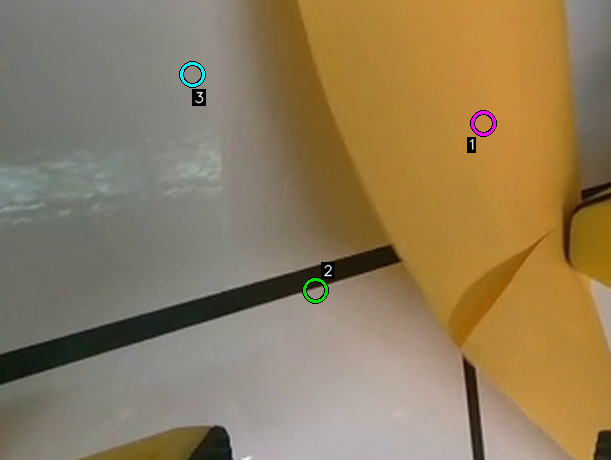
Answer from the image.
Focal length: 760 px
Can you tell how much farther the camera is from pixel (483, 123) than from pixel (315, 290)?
2.3 centimeters
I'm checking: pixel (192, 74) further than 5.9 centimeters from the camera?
yes
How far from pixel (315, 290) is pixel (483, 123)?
5.5 centimeters
